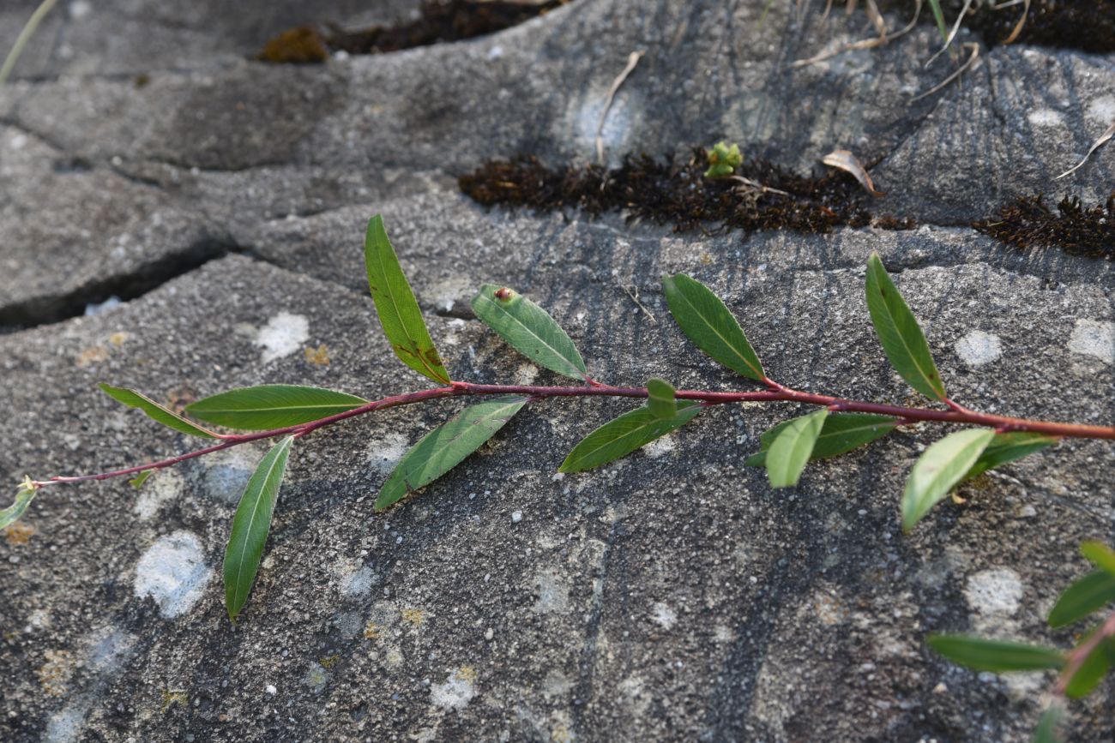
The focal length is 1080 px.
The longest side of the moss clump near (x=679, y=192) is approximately 0.117 m.
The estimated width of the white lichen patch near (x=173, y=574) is 0.017 m.
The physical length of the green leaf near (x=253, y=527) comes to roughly 0.042 m.
